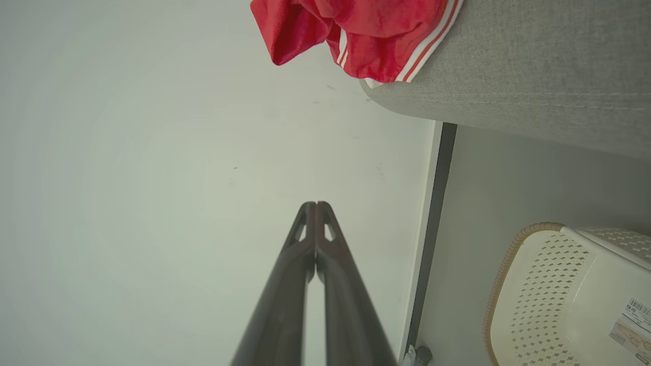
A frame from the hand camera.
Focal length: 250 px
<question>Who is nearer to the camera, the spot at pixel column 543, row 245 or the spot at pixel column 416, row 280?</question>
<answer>spot at pixel column 543, row 245</answer>
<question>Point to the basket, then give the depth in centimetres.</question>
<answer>column 569, row 300, 40.7 centimetres</answer>
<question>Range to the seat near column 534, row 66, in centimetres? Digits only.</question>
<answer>13.4</answer>
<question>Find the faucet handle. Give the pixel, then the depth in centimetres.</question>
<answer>not visible</answer>
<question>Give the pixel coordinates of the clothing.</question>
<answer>column 356, row 30</answer>
